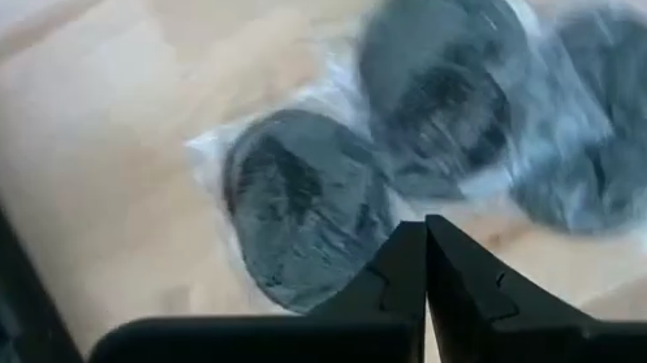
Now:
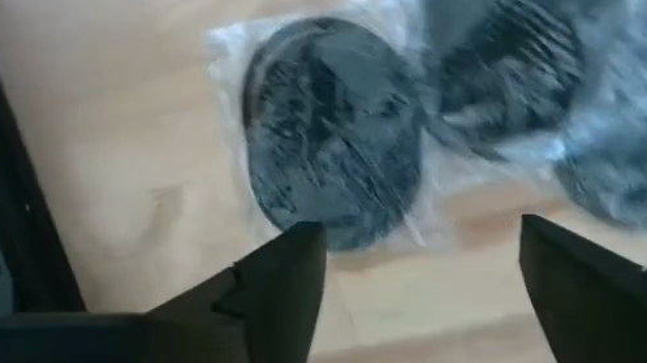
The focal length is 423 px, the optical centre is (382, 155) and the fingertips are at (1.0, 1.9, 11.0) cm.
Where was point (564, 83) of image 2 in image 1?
[493, 123]
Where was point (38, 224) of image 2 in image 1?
[61, 348]
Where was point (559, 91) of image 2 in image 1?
[491, 130]
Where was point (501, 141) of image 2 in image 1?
[454, 182]
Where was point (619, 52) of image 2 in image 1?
[531, 88]
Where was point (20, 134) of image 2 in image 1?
[34, 269]
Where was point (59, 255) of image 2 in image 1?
out of view
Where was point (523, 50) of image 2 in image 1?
[451, 101]
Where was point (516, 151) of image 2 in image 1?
[469, 189]
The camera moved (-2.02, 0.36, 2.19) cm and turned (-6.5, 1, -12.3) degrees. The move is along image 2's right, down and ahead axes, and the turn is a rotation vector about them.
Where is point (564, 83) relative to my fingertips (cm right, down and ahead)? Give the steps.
Match in image 1: (493, 123)
Lens distortion: small
With the camera's turn undone = (493, 123) rotated by (6.5, -1, 12.3) degrees = (496, 99)
Parallax in x = 496 - 564 = -68 px
Pixels from centre = 496 - 382 = 114 px
Depth = (focal length * move right - pixels from centre * move ahead) / parallax = (423 * (-2.02) - 114 * 2.19) / (-68) = (-854.46 - 249.66) / (-68) = -1104.12 / (-68) = 16.2 cm
Right of the camera = (x - centre x) * depth / focal length = (564 - 382) * 16.2 / 423 = 7.0 cm
Down from the camera = (y - centre y) * depth / focal length = (83 - 155) * 16.2 / 423 = -2.8 cm
Offset = (right, down, depth) - fingertips = (7.0, -2.8, 16.2) - (1.0, 1.9, 11.0) = (6.0, -4.7, 5.2) cm
Between the fingers? no
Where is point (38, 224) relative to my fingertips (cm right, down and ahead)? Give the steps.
Match in image 1: (61, 348)
Lens distortion: small
With the camera's turn undone = (61, 348) rotated by (6.5, -1, 12.3) degrees = (33, 225)
Parallax in x = 33 - 38 = -5 px, too small to triangulate
Estimated depth: about 19.9 cm
Right of the camera: about -16.4 cm
Down from the camera: about 3.3 cm
Offset = (right, down, depth) - fingertips = (-16.4, 3.3, 19.9) - (1.0, 1.9, 11.0) = (-17.4, 1.4, 8.9) cm
Between the fingers? no
